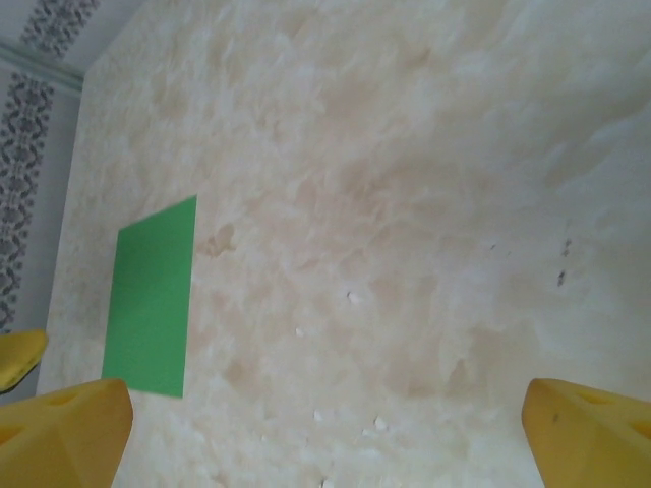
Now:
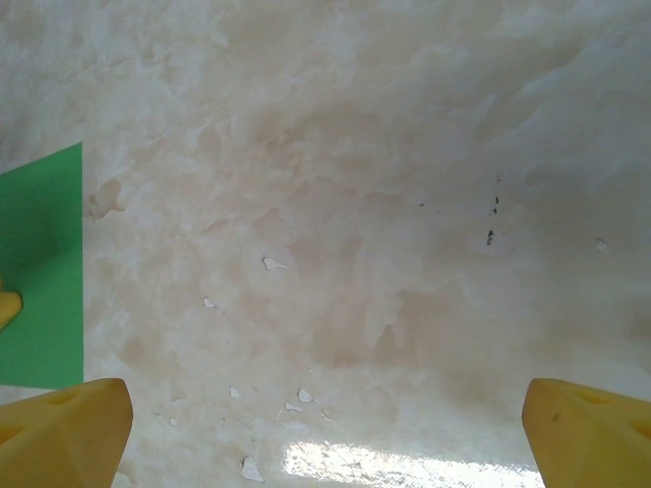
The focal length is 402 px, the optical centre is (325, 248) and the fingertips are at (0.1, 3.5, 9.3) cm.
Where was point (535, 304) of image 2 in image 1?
[609, 346]
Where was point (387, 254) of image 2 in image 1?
[459, 293]
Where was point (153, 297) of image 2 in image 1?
[254, 325]
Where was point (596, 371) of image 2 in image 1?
out of view
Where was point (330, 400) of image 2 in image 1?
[404, 429]
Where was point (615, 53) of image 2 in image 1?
out of view
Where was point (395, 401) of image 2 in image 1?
[466, 435]
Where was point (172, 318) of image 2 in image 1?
[268, 344]
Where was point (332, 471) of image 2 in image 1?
out of view
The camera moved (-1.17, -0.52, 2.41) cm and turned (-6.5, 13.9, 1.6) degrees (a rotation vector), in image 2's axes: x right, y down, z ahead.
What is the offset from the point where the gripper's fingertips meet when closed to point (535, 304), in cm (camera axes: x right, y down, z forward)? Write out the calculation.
In image 1: (609, 346)
Lens distortion: small
Without the rotation = (609, 346) rotated by (6.5, -13.9, -1.6) degrees = (480, 284)
Shift in x = 480 - 535 = -55 px
Pixels from centre = 480 - 325 = 155 px
Depth = (focal length × move right - pixels from centre × move ahead) / shift = (402 × (-1.17) - 155 × 2.41) / (-55) = (-470.34 - 373.55) / (-55) = -843.89 / (-55) = 15.3 cm
Right of the camera = (x - centre x) × depth / focal length = (535 - 325) × 15.3 / 402 = 8.0 cm
Down from the camera = (y - centre y) × depth / focal length = (304 - 248) × 15.3 / 402 = 2.1 cm
Offset = (right, down, depth) - fingertips = (8.0, 2.1, 15.3) - (0.1, 3.5, 9.3) = (7.9, -1.4, 6.0) cm
If I closed now, would that point be between the fingertips? no
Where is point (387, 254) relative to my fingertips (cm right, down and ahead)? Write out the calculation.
In image 1: (459, 293)
Lens distortion: small
Without the rotation = (459, 293) rotated by (6.5, -13.9, -1.6) degrees = (357, 244)
Shift in x = 357 - 387 = -30 px
Pixels from centre = 357 - 325 = 32 px
Depth = (focal length × move right - pixels from centre × move ahead) / shift = (402 × (-1.17) - 32 × 2.41) / (-30) = (-470.34 - 77.12) / (-30) = -547.46 / (-30) = 18.2 cm
Right of the camera = (x - centre x) × depth / focal length = (387 - 325) × 18.2 / 402 = 2.8 cm
Down from the camera = (y - centre y) × depth / focal length = (254 - 248) × 18.2 / 402 = 0.3 cm
Offset = (right, down, depth) - fingertips = (2.8, 0.3, 18.2) - (0.1, 3.5, 9.3) = (2.7, -3.2, 8.9) cm
If I closed now, would that point be between the fingertips? no
